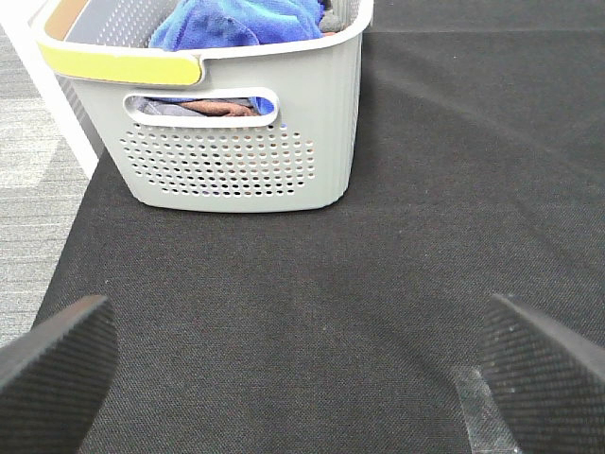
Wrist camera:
If I'm looking through this camera, how far away is the spot at pixel (278, 19), in metres? Leave out the unit.
Answer:
0.536
If I'm looking through this camera, how far away is the brownish cloth near (221, 109), in metres? Leave out the unit.
Answer:
0.492
If I'm looking through this camera, how far away is the spot at pixel (308, 119), in metres? Leave out the unit.
Answer:
0.367
If I'm looking through this camera, how far away is the spot at pixel (250, 182), in metres? Leave out the unit.
Answer:
0.424
If I'm looking through this camera, how far away is the spot at pixel (546, 197), in metres? Leave out the unit.
Answer:
0.456
